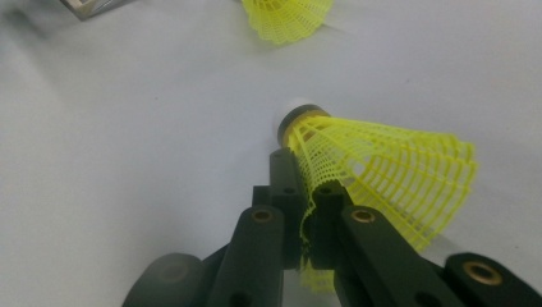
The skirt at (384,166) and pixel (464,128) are 6.3 cm apart.
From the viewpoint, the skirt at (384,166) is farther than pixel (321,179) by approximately 2.4 cm.
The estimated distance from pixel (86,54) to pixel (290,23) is 17.2 cm.
